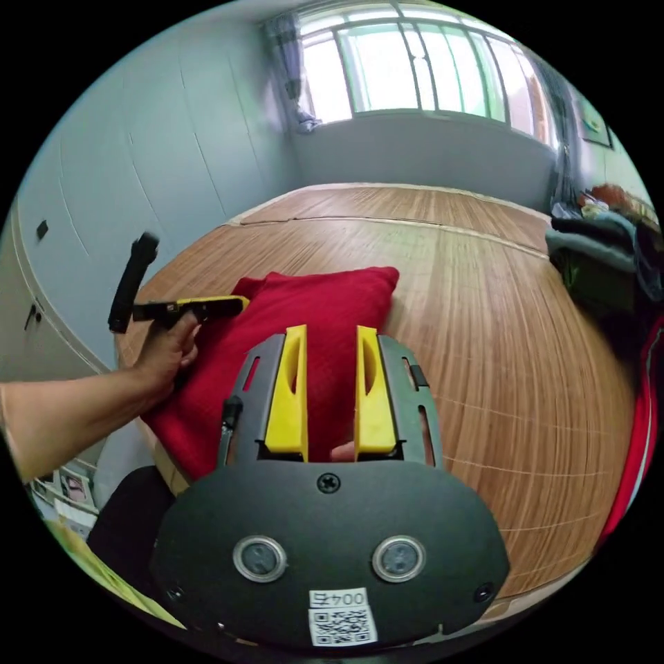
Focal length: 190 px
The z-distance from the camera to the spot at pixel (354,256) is 478 millimetres.
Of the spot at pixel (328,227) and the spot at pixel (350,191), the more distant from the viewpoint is the spot at pixel (350,191).
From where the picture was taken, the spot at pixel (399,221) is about 599 millimetres away.
